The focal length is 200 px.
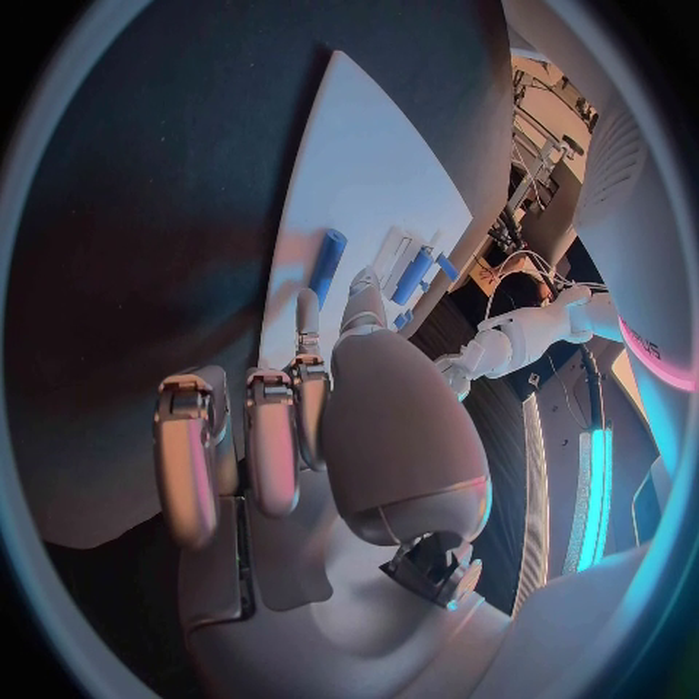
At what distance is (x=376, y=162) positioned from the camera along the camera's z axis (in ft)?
0.325

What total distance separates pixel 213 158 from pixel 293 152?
37mm

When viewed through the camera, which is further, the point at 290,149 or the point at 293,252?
the point at 293,252

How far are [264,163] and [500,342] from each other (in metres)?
0.439

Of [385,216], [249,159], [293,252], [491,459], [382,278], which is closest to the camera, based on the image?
[249,159]

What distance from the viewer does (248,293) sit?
110 mm

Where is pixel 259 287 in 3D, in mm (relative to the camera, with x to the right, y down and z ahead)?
(-54, -31, 114)

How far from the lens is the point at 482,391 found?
5.679 feet

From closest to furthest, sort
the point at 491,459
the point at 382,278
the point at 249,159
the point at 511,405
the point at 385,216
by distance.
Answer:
the point at 249,159 → the point at 385,216 → the point at 382,278 → the point at 491,459 → the point at 511,405

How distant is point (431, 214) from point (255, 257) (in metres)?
0.190

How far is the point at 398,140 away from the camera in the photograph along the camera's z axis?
95 mm

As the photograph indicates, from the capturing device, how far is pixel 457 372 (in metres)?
0.367

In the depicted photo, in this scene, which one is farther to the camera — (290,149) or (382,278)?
(382,278)

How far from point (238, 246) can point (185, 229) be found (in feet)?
0.093

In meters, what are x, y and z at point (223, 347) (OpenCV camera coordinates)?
(-0.085, -0.001, 0.120)

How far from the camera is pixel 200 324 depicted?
0.096m

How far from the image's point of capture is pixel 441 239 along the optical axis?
246 millimetres

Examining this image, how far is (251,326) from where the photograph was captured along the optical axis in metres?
0.130

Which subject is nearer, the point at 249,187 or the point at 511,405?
the point at 249,187

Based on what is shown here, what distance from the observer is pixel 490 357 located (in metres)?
0.331

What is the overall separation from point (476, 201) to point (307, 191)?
1.155 feet

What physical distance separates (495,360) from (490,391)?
6.652 ft

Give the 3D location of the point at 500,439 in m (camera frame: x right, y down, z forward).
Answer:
(1.533, 0.716, 1.498)
